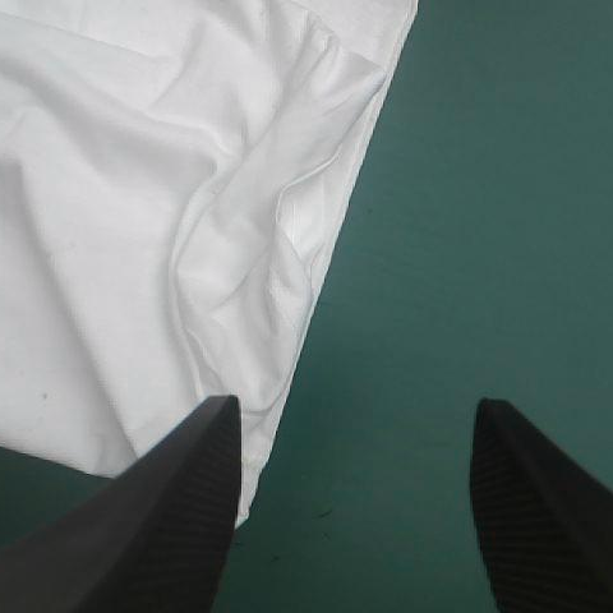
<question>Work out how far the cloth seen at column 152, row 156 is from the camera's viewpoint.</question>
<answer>31.8 centimetres</answer>
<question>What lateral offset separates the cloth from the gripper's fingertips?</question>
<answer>left by 10.2 centimetres</answer>
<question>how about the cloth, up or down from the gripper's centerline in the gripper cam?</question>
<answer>up</answer>
